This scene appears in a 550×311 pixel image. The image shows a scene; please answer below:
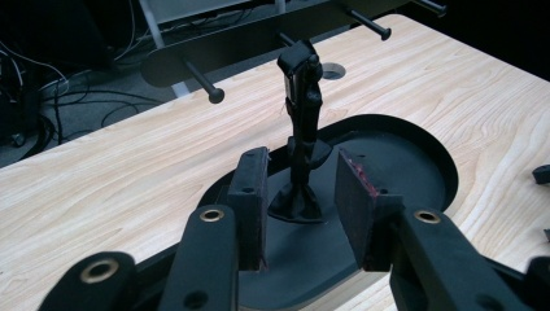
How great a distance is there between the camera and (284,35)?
18.6 cm

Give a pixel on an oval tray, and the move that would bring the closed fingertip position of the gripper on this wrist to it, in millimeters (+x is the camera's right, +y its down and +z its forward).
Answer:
(415, 156), offset (165, -7, 236)

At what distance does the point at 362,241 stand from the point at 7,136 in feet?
5.762

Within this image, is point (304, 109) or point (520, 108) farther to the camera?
point (520, 108)

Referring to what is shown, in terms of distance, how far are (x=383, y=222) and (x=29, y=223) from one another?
1.292ft

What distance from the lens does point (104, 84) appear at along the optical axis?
1.589 m

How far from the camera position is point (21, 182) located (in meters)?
0.353

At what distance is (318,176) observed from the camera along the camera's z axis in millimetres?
336

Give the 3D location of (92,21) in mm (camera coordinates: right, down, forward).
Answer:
(-828, -611, 1266)

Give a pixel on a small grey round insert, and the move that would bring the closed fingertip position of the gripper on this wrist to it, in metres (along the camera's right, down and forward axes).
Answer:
(334, 71), offset (0.089, -0.148, 0.359)

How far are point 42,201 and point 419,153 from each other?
463 mm

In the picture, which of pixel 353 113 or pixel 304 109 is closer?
pixel 304 109

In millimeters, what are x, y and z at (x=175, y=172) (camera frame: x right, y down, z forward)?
(-125, 21, 352)

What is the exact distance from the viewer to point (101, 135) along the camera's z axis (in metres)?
0.400

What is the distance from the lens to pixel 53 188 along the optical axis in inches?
13.56

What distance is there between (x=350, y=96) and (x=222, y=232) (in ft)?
1.321

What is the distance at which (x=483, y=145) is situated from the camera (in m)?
0.359

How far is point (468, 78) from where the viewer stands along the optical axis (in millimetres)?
446
